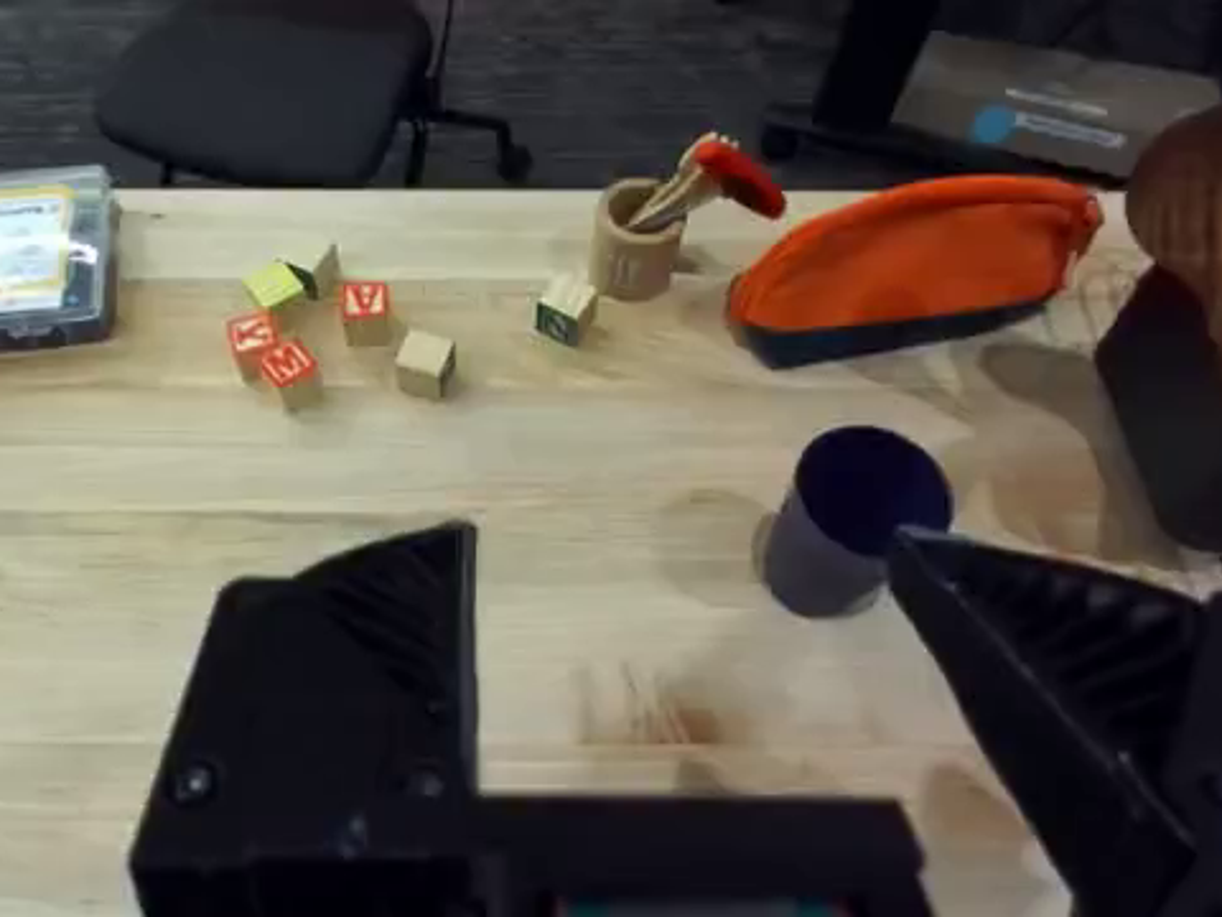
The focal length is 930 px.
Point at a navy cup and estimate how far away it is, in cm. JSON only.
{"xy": [851, 520], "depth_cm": 51.4}
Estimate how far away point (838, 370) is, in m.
0.614
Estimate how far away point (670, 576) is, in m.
0.541
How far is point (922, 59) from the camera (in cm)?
185.5
